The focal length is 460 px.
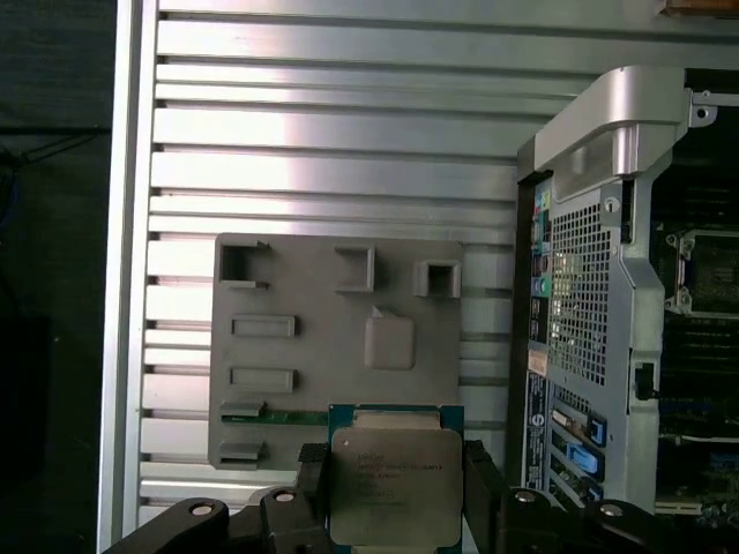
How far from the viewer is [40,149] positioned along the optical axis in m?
1.168

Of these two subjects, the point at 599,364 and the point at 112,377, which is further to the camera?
the point at 112,377

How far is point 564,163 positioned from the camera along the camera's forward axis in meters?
0.325

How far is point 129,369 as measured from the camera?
40.9 cm

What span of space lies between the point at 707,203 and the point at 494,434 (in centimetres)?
27.1

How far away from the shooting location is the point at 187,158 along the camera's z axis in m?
0.411

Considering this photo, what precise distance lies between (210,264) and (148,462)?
0.614 feet

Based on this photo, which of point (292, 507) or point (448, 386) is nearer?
point (292, 507)

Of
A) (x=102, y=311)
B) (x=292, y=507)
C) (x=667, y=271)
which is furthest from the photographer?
(x=102, y=311)

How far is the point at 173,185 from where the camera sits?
16.16 inches

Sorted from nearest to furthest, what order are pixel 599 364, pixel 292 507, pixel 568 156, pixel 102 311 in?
pixel 292 507
pixel 599 364
pixel 568 156
pixel 102 311

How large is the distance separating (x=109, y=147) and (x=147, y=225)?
1.046m

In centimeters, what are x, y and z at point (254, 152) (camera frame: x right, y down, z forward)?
(-10.1, -11.6, 41.1)

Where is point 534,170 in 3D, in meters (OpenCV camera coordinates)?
(0.131, -0.088, 0.359)

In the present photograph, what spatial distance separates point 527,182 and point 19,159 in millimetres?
1290

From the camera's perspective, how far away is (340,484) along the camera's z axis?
0.148 m

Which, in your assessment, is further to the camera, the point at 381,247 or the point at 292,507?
the point at 381,247

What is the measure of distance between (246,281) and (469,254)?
0.195 m

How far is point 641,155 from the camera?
24.4cm

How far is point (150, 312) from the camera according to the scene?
410 millimetres

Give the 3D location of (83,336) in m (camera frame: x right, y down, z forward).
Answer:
(-0.780, 0.150, 1.250)

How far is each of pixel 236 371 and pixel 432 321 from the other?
0.576ft

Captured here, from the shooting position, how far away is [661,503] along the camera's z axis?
384 mm
